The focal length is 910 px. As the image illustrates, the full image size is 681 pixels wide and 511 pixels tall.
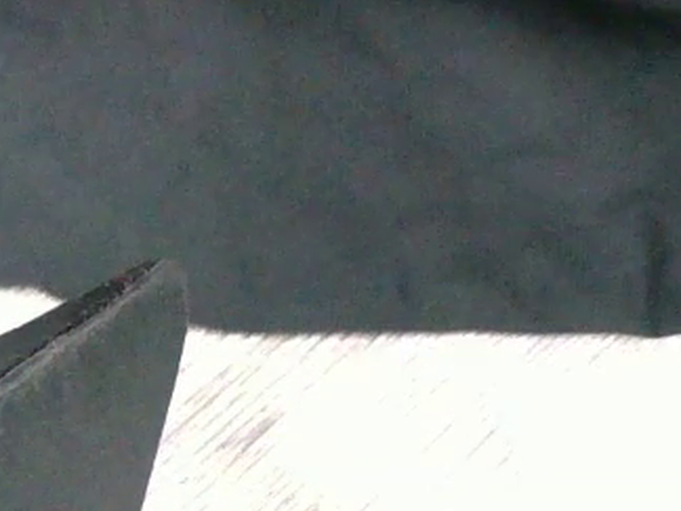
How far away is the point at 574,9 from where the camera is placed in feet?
0.717

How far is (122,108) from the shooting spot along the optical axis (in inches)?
9.46

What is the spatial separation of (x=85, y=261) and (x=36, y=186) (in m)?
0.023

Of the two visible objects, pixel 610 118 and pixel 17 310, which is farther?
pixel 17 310

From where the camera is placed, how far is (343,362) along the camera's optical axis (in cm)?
25.1

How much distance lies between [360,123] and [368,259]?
36mm

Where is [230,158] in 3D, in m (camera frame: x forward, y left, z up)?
(0.239, 0.028, 0.025)

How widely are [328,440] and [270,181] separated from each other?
6.9cm

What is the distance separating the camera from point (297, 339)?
253 millimetres

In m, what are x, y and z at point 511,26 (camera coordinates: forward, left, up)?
(0.224, -0.044, 0.058)

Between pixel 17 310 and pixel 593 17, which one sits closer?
pixel 593 17

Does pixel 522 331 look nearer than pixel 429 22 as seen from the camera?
No

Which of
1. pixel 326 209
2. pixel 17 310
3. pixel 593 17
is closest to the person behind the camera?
pixel 593 17

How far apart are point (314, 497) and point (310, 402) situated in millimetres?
24

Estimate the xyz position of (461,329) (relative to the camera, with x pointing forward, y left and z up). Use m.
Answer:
(0.250, -0.034, -0.020)

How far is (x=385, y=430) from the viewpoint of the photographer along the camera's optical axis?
244 millimetres

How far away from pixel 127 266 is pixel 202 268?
0.062 feet

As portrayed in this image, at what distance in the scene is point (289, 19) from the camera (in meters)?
0.233

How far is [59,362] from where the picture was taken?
11.1cm

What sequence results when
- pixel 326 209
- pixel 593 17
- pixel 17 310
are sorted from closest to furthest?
pixel 593 17 → pixel 326 209 → pixel 17 310

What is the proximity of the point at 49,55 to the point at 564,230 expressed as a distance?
0.142 meters

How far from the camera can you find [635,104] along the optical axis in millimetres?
221

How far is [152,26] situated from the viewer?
0.239 m
